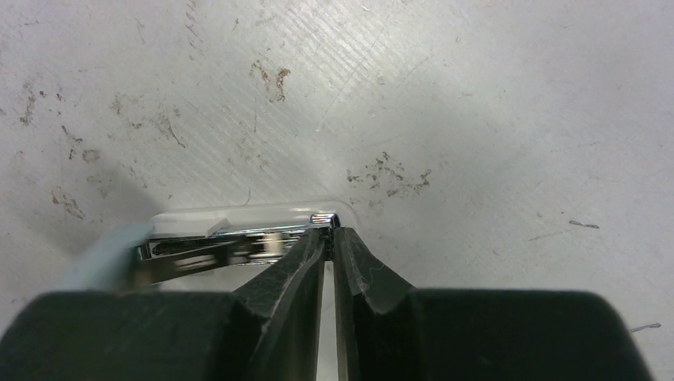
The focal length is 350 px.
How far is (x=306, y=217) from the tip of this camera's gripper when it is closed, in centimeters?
2.4

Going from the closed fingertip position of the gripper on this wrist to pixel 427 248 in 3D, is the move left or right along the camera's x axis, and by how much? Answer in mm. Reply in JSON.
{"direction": "right", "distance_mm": 48}

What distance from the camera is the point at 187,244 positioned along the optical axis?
0.178 metres

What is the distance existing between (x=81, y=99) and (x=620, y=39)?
0.244 m

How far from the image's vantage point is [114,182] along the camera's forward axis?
180mm

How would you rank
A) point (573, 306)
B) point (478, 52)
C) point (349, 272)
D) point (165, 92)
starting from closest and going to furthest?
point (573, 306), point (349, 272), point (478, 52), point (165, 92)

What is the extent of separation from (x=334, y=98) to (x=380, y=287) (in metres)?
0.100

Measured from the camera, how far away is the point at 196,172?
17.3cm

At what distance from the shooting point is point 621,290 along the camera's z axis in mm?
159

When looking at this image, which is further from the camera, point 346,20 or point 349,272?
point 346,20

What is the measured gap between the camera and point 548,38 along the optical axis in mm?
139

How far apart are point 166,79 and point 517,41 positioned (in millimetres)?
157

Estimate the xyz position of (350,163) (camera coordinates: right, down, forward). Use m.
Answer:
(0.008, -0.013, 0.161)

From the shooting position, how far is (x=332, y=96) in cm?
15.5

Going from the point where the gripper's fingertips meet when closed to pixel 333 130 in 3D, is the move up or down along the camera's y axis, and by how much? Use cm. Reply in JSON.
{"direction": "up", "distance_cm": 4.5}

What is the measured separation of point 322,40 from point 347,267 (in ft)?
0.337

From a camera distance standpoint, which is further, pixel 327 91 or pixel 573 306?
pixel 327 91

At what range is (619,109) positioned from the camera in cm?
14.1

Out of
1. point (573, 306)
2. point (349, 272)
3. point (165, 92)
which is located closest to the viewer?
point (573, 306)

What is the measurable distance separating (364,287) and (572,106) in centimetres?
12.7

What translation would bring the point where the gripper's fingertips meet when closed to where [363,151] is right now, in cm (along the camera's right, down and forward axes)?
(1.6, -3.6, 1.0)

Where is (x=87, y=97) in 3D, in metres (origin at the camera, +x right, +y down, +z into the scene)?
(-0.123, -0.046, 0.171)

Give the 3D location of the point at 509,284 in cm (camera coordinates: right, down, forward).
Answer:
(8.4, 4.6, 16.5)

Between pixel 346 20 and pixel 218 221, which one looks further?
pixel 218 221

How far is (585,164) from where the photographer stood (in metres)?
0.148

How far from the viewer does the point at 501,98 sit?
0.147 metres
